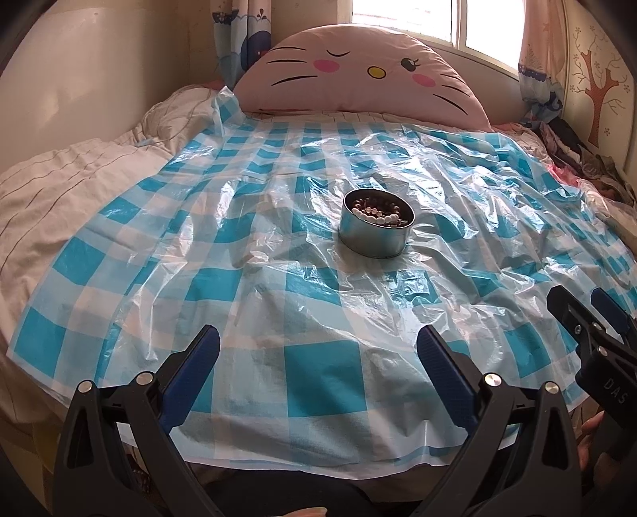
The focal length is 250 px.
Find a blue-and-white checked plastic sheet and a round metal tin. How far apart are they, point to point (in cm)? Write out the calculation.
Blue-and-white checked plastic sheet: pixel (327, 378), depth: about 15.9 cm
Round metal tin: pixel (374, 239), depth: about 29.1 cm
Gap across the image: about 12.5 cm
Depth gap = 29.1 - 15.9 = 13.2 cm
Total distance = sqrt(gap across the image^2 + depth gap^2) = sqrt(12.5^2 + 13.2^2) = 18.2 cm
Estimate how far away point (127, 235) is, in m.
0.249
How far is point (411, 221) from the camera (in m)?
0.301
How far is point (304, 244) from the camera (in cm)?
29.3
